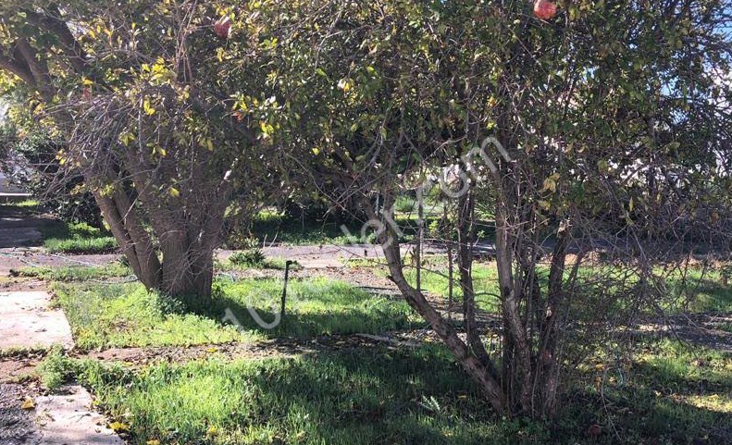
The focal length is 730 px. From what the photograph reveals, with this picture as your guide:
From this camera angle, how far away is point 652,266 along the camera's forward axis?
395 centimetres

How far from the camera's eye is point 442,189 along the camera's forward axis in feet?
13.7

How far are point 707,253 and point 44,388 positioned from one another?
15.9 ft

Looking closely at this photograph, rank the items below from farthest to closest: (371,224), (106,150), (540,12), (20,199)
(20,199)
(106,150)
(371,224)
(540,12)

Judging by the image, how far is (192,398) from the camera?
207 inches

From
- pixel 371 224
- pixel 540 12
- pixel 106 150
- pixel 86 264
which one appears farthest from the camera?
pixel 86 264

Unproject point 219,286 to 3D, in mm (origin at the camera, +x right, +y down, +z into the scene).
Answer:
(-2015, 881, 10098)

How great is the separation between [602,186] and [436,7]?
1.23 meters

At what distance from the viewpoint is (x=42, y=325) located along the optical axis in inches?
313

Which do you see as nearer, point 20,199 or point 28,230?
point 28,230

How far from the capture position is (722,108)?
13.6 feet

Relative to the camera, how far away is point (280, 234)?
57.0 feet

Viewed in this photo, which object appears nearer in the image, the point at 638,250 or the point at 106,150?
the point at 638,250

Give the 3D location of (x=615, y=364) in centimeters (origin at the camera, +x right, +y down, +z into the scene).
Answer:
(152, 86, 443)

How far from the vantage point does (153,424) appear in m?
4.81

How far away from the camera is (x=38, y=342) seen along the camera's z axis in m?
7.14

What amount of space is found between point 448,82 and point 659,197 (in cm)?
125

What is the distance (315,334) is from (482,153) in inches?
170

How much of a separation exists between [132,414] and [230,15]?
8.95 feet

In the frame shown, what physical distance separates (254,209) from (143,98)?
3.15ft

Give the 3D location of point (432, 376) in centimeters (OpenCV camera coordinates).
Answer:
(54, 124, 590)

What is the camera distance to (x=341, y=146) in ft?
14.7
